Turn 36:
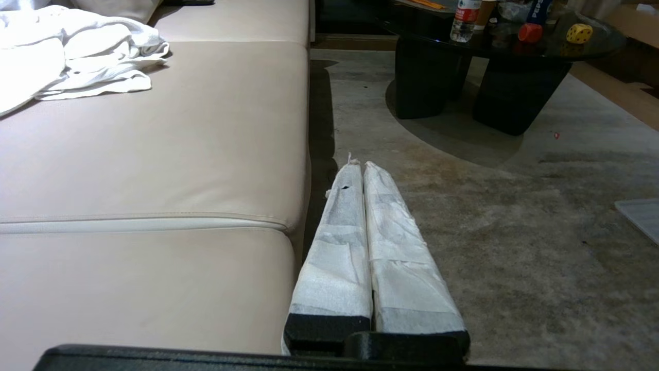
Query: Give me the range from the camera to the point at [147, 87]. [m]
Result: 0.700 m
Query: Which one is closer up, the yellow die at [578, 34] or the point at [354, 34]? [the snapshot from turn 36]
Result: the yellow die at [578, 34]
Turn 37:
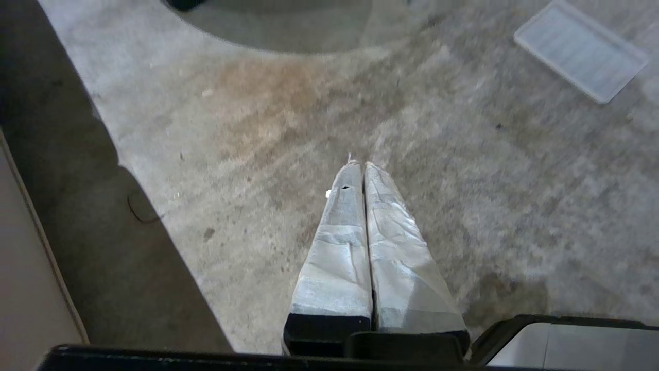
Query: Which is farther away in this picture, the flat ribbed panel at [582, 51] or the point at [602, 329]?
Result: the flat ribbed panel at [582, 51]
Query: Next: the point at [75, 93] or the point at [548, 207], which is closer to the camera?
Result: the point at [548, 207]
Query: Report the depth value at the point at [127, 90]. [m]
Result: 0.813 m
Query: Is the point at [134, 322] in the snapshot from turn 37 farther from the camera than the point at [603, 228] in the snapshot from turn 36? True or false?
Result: false
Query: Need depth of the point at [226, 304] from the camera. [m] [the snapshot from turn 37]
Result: 0.647 m
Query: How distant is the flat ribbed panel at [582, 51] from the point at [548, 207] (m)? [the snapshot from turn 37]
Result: 0.439 m
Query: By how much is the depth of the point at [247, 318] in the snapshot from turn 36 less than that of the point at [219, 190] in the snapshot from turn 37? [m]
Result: 0.378 m
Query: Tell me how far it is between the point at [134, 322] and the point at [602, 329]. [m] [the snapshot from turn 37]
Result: 0.745 m
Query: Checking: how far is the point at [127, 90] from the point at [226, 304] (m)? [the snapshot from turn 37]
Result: 0.577 m
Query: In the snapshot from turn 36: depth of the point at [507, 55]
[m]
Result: 0.990 m
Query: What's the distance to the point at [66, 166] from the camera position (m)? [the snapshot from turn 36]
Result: 0.516 m
